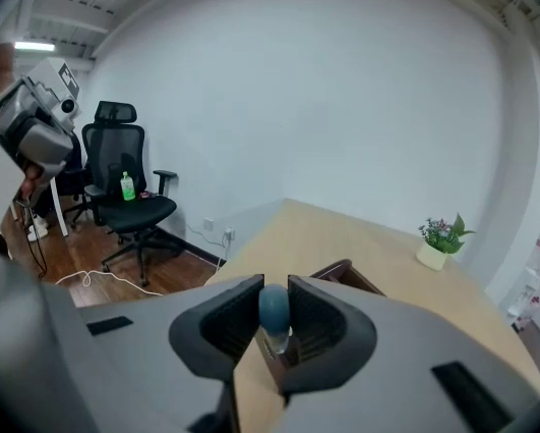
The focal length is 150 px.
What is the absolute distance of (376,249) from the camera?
485 mm

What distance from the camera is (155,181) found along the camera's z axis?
116.1 cm

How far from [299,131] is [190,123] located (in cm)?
73.9

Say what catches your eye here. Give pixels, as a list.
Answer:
- slim utility knife (275,310)

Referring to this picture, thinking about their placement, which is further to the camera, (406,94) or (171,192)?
(171,192)

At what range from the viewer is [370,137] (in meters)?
0.589

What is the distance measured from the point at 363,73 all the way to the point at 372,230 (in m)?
0.769

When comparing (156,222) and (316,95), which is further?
(156,222)

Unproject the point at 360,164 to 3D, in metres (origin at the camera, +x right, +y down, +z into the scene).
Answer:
(0.445, -0.249, 0.653)

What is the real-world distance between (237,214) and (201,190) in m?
0.315

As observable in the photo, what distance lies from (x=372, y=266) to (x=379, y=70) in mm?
879

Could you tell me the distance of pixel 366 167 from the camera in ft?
2.126

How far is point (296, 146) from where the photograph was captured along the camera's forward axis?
28.50 inches

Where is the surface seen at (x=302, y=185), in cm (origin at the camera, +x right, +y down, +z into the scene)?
(17.3, -16.1, 79.0)

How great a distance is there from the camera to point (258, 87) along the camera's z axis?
2.171 feet

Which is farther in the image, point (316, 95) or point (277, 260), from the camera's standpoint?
point (316, 95)

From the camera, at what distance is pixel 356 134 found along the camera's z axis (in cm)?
60.9

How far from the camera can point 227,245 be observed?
3.688ft
